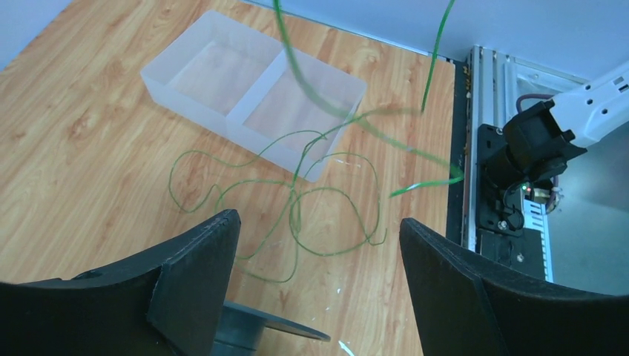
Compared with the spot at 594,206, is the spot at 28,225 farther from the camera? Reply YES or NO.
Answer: NO
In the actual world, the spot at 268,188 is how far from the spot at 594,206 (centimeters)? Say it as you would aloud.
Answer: fifty-four centimetres
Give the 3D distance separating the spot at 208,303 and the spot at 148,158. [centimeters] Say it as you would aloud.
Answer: forty centimetres
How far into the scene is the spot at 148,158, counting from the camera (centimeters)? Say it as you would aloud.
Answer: forty-five centimetres
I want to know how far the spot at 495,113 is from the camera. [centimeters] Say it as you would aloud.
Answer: fifty-nine centimetres
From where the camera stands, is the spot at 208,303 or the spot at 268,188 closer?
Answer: the spot at 208,303
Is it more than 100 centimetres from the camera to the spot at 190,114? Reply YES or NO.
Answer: NO
